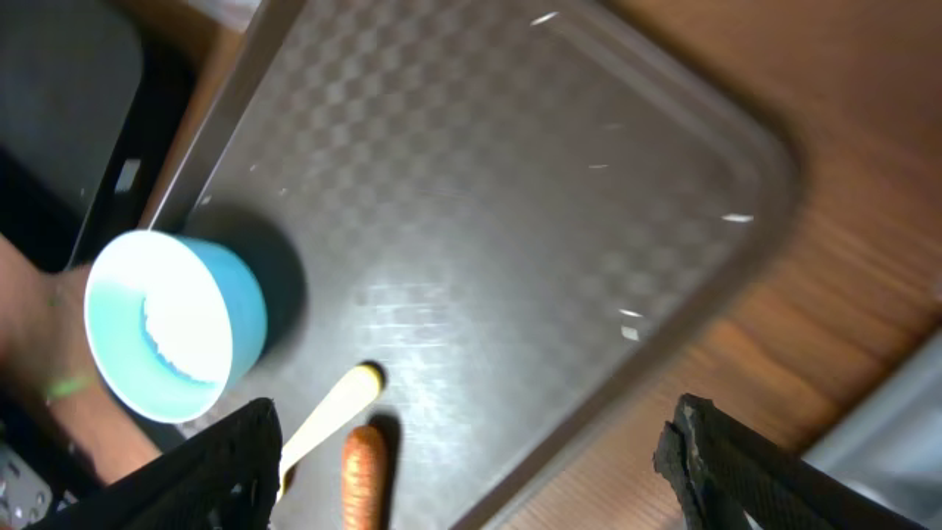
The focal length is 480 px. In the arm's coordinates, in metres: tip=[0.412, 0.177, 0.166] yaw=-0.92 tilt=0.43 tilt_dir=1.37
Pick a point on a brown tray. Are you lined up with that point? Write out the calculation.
Brown tray: at (498, 199)
Where the gripper would land: (560, 294)
Gap right in the image ≈ -0.035 m
Gap up in the image ≈ 0.050 m
Image right, in the arm's axes = (cos(yaw), sin(yaw)) = (cos(-0.92), sin(-0.92)) = (0.606, -0.796)
Image up, in the arm's axes = (-sin(yaw), cos(yaw)) = (0.796, 0.606)
Move = gap right * image right + gap up * image up = -0.035 * (0.606, -0.796) + 0.050 * (0.796, 0.606) = (0.019, 0.058) m
Goal = tip + move = (0.412, 0.177) + (0.019, 0.058) = (0.431, 0.235) m
Distance to move = sqrt(0.019^2 + 0.058^2) = 0.061 m
Lined up (within 0.02 m)? 0.061 >= 0.02, so no
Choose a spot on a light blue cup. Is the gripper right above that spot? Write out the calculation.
Light blue cup: at (184, 271)
Where the gripper would land: (560, 294)
Gap right in the image ≈ -0.259 m
Gap up in the image ≈ 0.000 m
Image right, in the arm's axes = (cos(yaw), sin(yaw)) = (cos(-0.92), sin(-0.92)) = (0.606, -0.796)
Image up, in the arm's axes = (-sin(yaw), cos(yaw)) = (0.796, 0.606)
Move = gap right * image right + gap up * image up = -0.259 * (0.606, -0.796) + 0.000 * (0.796, 0.606) = (-0.157, 0.206) m
Goal = tip + move = (0.412, 0.177) + (-0.157, 0.206) = (0.255, 0.383) m
Distance to move = sqrt((-0.157)^2 + 0.206^2) = 0.259 m
Lined up (within 0.02 m)? 0.259 >= 0.02, so no
